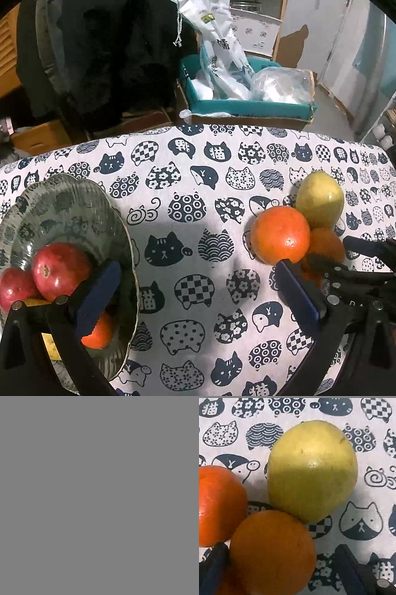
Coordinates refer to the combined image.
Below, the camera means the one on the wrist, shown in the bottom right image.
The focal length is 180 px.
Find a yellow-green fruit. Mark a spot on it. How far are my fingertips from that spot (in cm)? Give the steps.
Where the fingertips would meet: at (281, 550), depth ≈ 12.9 cm
Yellow-green fruit: at (312, 470), depth ≈ 10.8 cm
Forward = object depth - fingertip depth = 10.8 - 12.9 = -2.1 cm
Right of the fingertips ≈ 1.9 cm
Down from the fingertips ≈ -5.5 cm
Distance = sqrt(forward^2 + right^2 + down^2) = sqrt((-2.1)^2 + 1.9^2 + (-5.5)^2) = 6.2 cm
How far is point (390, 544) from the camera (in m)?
0.139
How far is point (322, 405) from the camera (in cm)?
17.7
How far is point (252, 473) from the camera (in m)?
0.171
